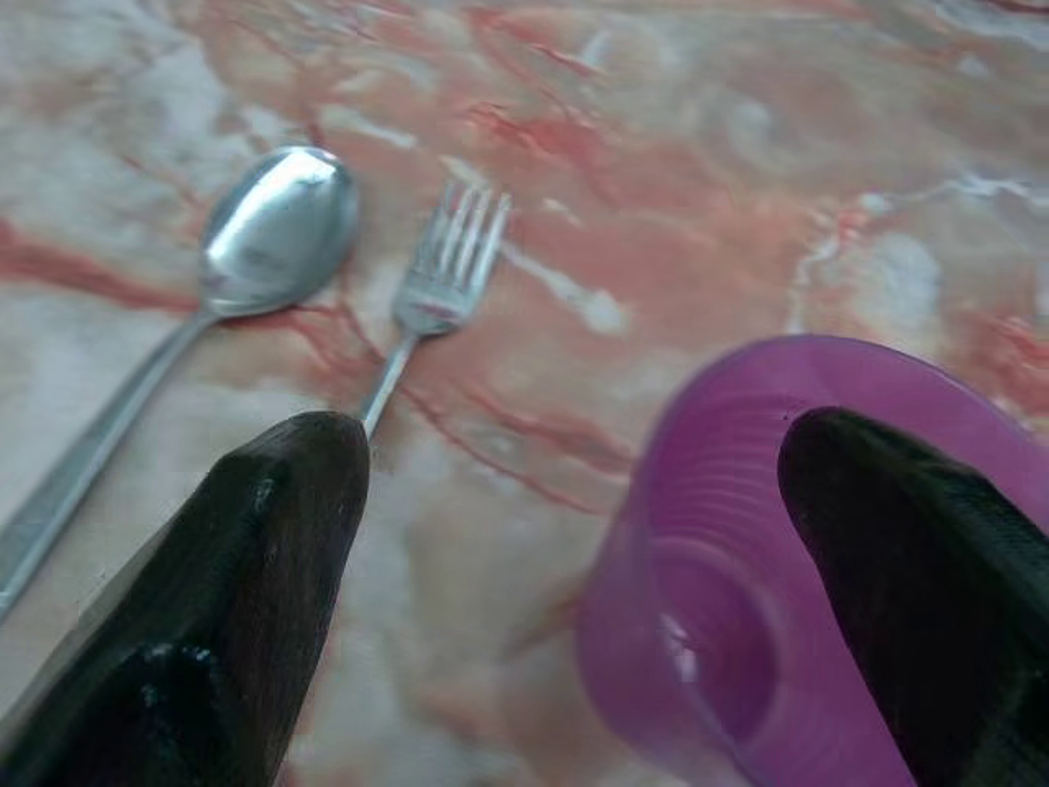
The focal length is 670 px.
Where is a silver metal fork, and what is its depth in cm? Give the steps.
Pixel: (441, 295)
Edges: (397, 297), (463, 325)
Size in the image = sqrt((463 - 397)^2 + (325 - 297)^2) = 72 px
Real size: about 2.2 cm
Depth = focal length * real size / size in the image = 670 * 2.2 / 72 = 20.5 cm
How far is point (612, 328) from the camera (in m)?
0.21
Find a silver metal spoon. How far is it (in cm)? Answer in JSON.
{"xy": [215, 295], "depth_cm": 18.4}
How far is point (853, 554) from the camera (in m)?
0.09
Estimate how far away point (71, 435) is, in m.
0.17
